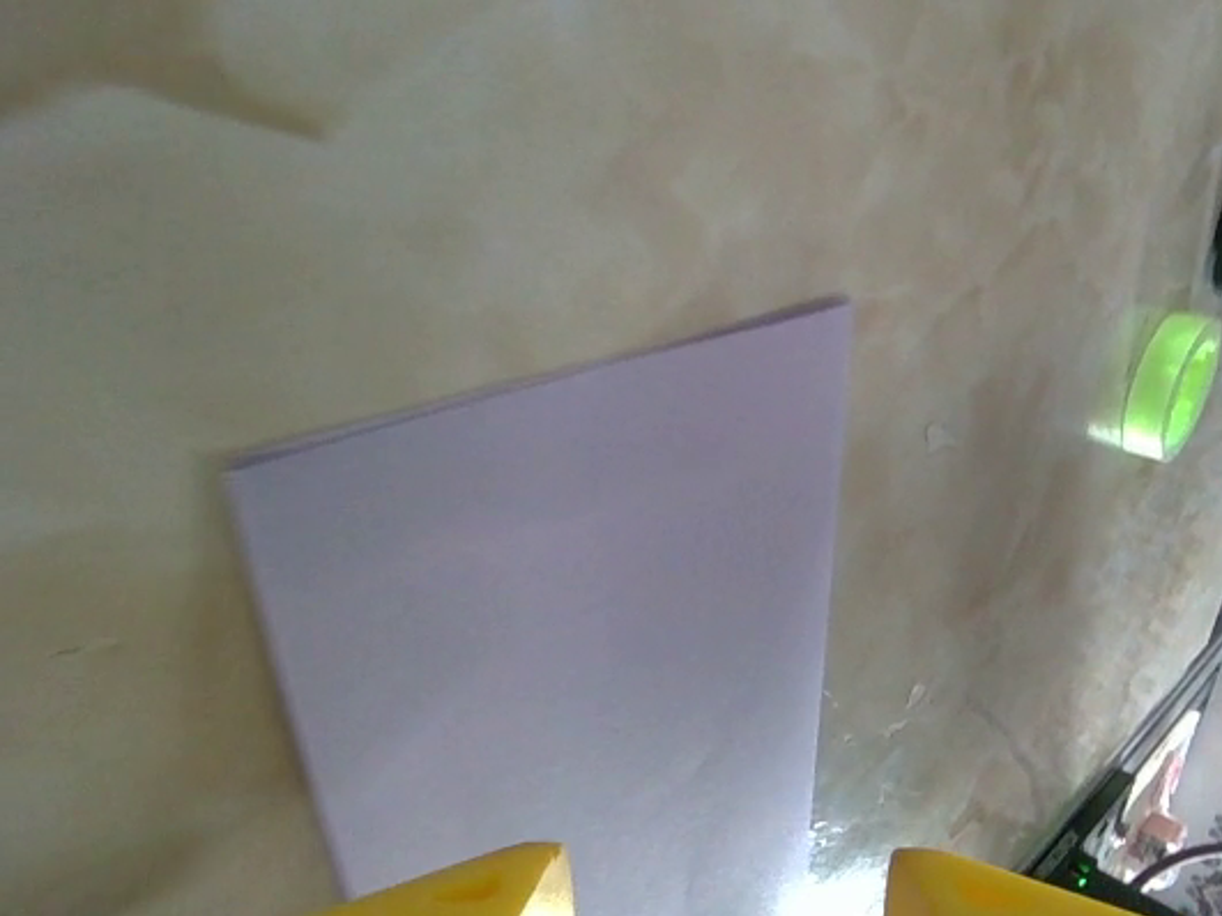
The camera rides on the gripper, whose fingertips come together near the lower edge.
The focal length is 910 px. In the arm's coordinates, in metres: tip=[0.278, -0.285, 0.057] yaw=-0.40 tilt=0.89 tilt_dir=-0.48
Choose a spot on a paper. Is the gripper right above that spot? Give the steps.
Paper: pixel (544, 597)
Spot straight below the gripper: (476, 721)
Gap right in the image: about 0.013 m
Gap up in the image: about 0.014 m
Image right, in the arm's axes = (cos(yaw), sin(yaw)) = (cos(-0.40), sin(-0.40)) = (0.921, -0.389)
Image up, in the arm's axes = (-sin(yaw), cos(yaw)) = (0.389, 0.921)
Move = gap right * image right + gap up * image up = 0.013 * (0.921, -0.389) + 0.014 * (0.389, 0.921) = (0.017, 0.008) m
New position = tip + move = (0.278, -0.285) + (0.017, 0.008) = (0.295, -0.277) m
Distance to move = sqrt(0.017^2 + 0.008^2) = 0.019 m
Lined up (within 0.02 m)? 0.019 < 0.02, so yes
